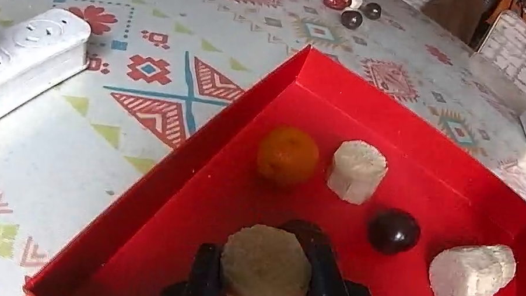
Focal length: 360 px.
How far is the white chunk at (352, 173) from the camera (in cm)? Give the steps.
True size ≈ 3.6 cm
Endpoints: (338, 197), (371, 145)
Apparent size = √((371 - 338)² + (197 - 145)²) = 62 px
Depth = focal length × true size / apparent size = 360 × 3.6 / 62 = 20.9 cm
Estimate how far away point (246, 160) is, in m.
0.200
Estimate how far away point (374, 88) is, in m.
0.245
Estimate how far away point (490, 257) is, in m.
0.170
